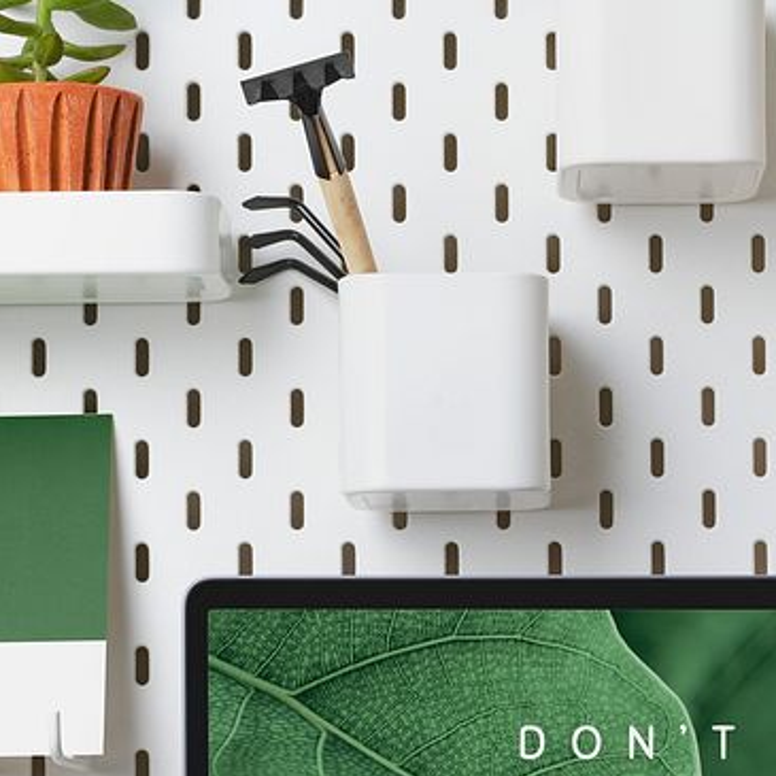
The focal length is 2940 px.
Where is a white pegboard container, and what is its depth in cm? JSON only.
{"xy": [445, 394], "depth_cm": 110.5}
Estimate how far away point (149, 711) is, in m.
1.20
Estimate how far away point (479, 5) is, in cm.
119.0
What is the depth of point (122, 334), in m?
1.19
